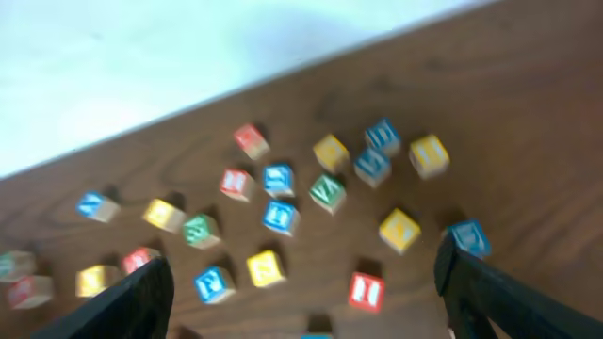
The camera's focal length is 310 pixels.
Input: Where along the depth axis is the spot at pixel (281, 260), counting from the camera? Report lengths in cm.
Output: Somewhere near 36.1 cm.
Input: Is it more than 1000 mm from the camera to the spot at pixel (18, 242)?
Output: no
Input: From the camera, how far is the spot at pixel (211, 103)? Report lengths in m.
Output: Its depth is about 0.477 m.
